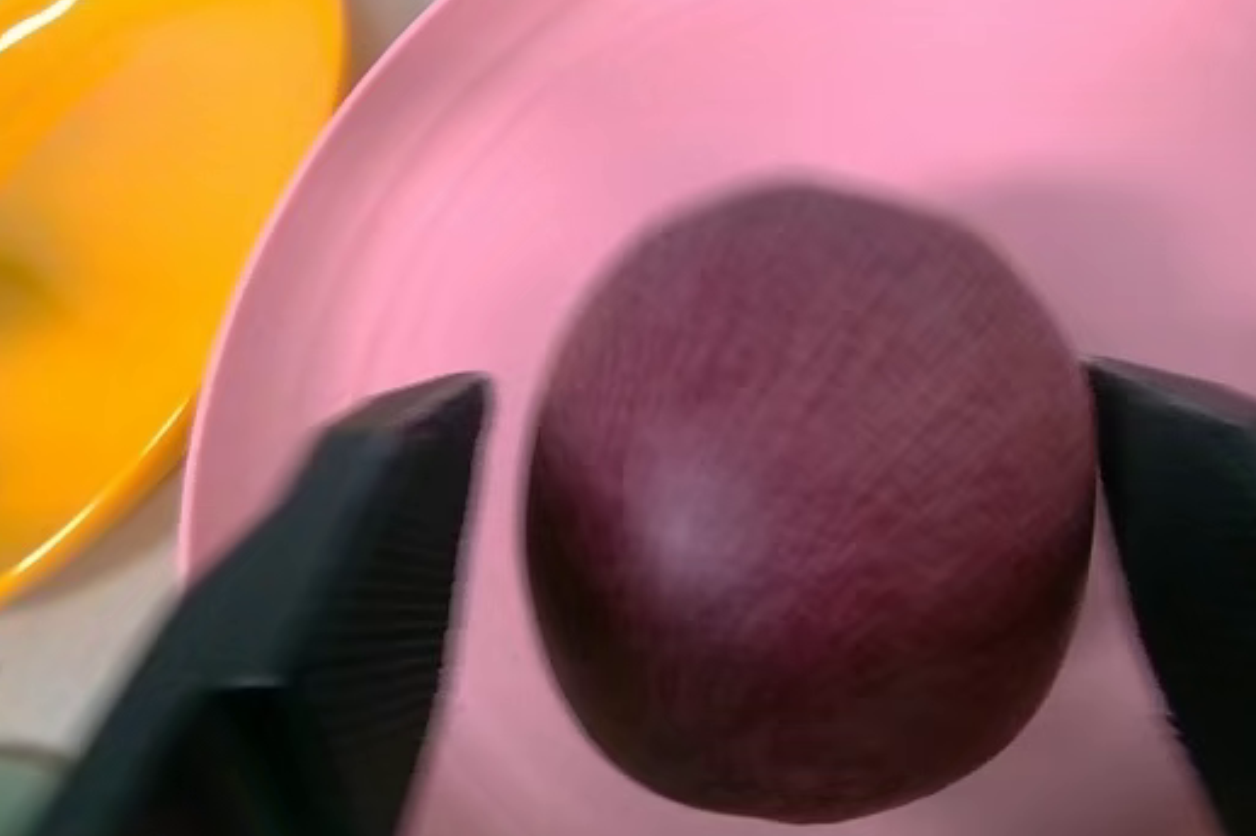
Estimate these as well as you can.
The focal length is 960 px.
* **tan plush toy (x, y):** Not in the image.
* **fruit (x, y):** (808, 534)
